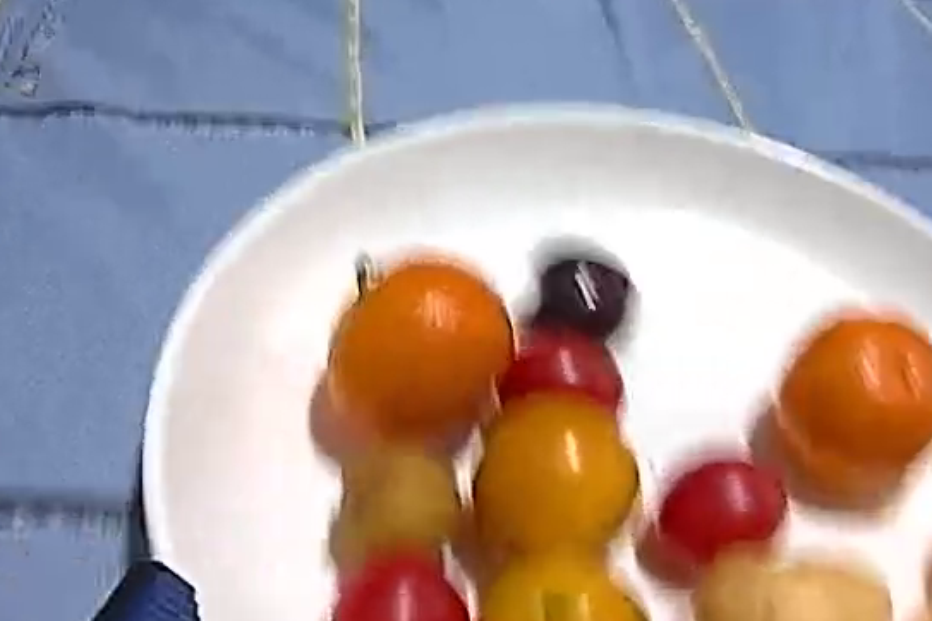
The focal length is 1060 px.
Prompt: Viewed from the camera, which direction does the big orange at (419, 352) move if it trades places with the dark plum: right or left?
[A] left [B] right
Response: B

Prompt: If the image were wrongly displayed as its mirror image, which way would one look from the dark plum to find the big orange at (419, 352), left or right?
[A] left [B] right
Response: B

